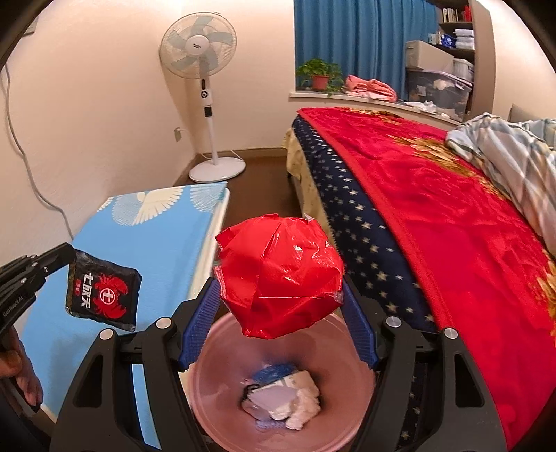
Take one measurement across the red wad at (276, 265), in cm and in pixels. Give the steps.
Actual span ≈ 7.2 cm
Edge pixels: (260, 216), (299, 330)
Apparent span = √((299 - 260)² + (330 - 216)²) = 120 px
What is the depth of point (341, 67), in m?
1.63
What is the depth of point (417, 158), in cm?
39.9
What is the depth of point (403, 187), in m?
0.30
